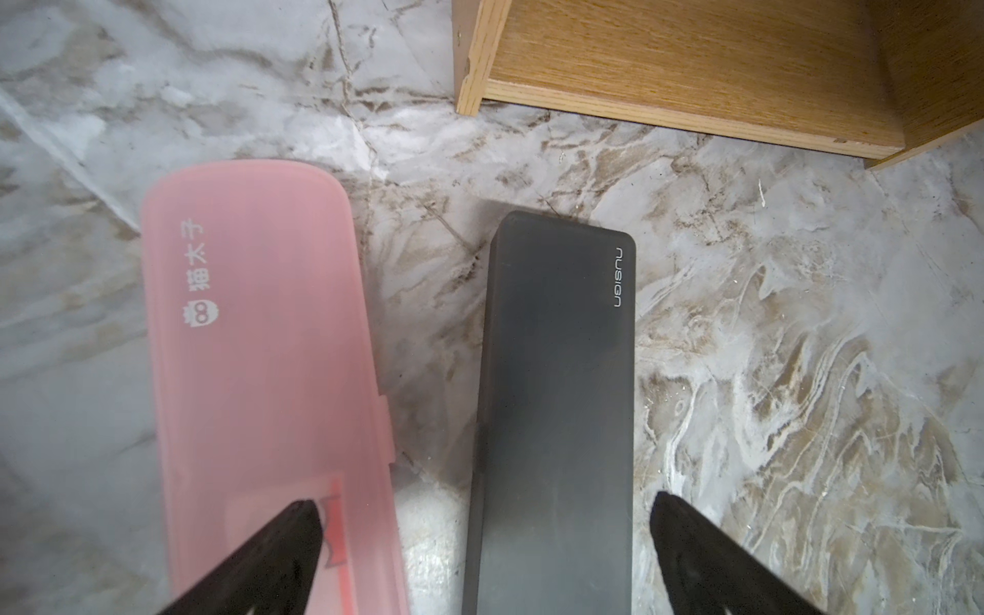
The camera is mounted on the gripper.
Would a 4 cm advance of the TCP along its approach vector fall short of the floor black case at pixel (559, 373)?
yes
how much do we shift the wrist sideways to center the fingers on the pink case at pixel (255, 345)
8.5 cm to the left
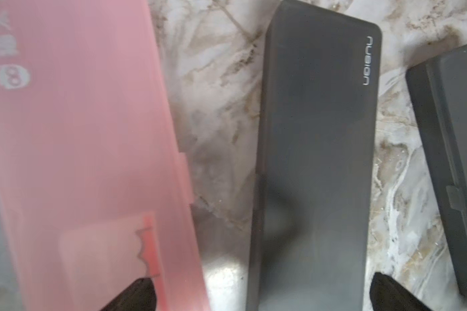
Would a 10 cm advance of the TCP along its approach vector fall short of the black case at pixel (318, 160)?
no
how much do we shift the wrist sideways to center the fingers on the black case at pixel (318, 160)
3.0 cm to the right
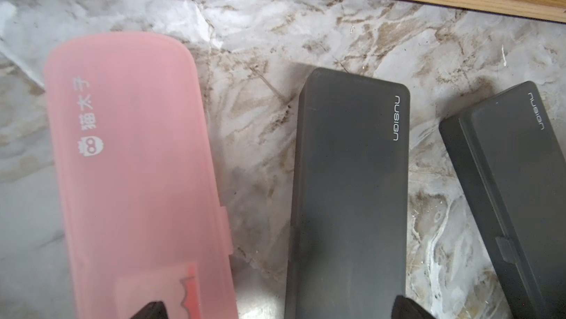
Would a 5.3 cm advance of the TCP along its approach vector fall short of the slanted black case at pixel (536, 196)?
yes
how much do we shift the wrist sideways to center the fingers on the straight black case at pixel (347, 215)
3.8 cm to the right
